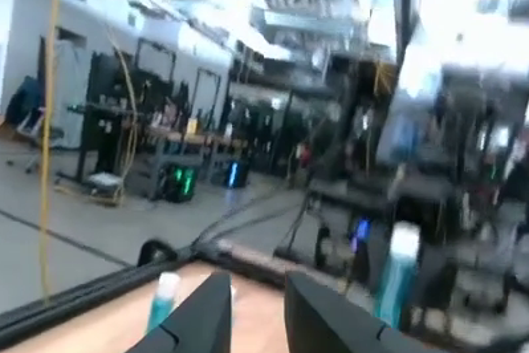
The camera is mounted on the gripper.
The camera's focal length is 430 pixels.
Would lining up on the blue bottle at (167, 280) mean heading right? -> no
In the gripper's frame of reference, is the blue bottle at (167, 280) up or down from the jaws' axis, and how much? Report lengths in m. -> 0.176 meters down
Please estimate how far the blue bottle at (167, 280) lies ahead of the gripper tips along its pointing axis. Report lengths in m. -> 0.315 meters
